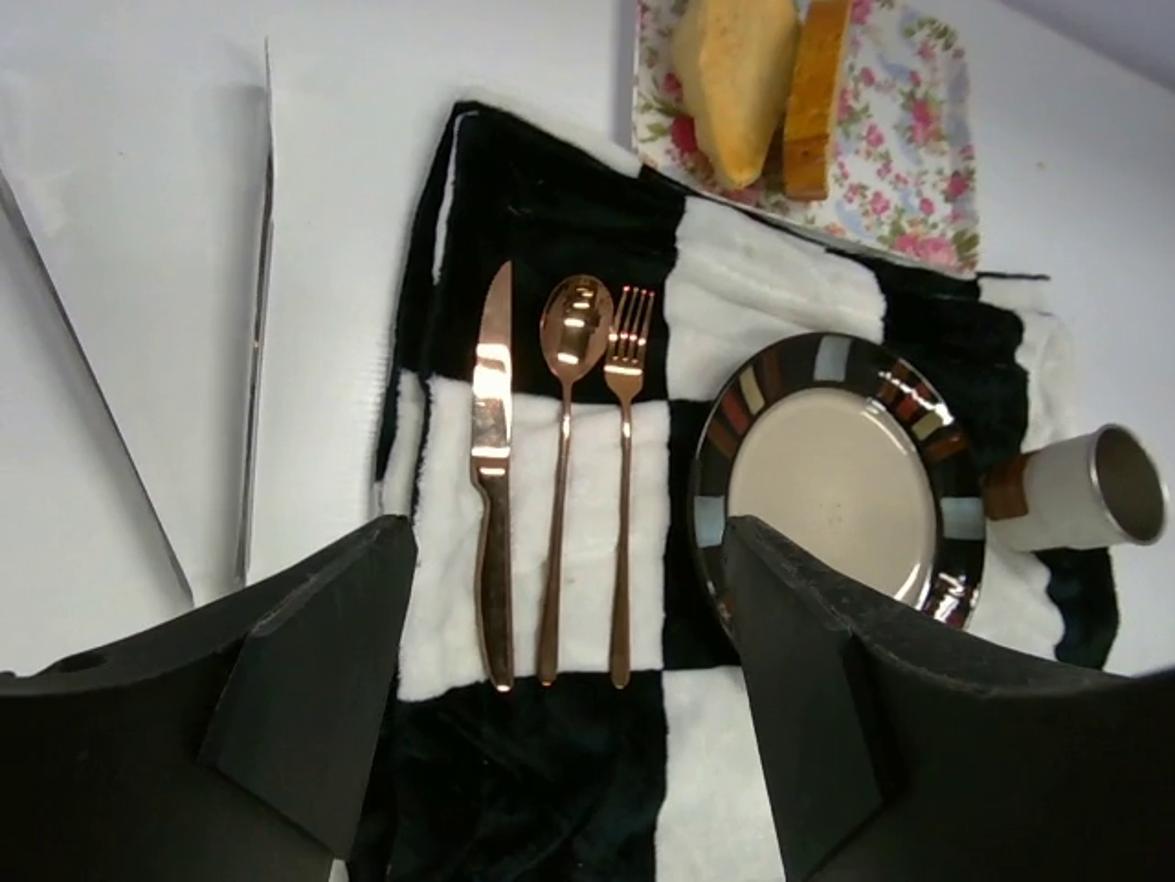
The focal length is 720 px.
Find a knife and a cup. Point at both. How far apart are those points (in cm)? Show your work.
Knife: at (491, 372), depth ≈ 36.3 cm
Cup: at (1091, 491), depth ≈ 43.0 cm
Gap in the image plane ≈ 35.9 cm
Depth gap = 43.0 - 36.3 = 6.7 cm
Straight-line distance = sqrt(gap in the image plane^2 + depth gap^2) = sqrt(35.9^2 + 6.7^2) = 36.5 cm
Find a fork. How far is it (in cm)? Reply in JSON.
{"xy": [634, 313], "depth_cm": 40.2}
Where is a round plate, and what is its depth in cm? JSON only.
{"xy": [830, 441], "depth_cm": 44.4}
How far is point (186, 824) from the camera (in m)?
0.07
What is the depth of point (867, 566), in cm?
44.1
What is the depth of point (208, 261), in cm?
32.9
